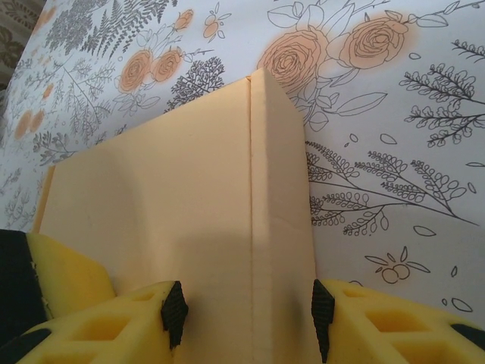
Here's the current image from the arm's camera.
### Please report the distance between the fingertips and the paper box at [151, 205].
About 51 millimetres from the paper box at [151, 205].

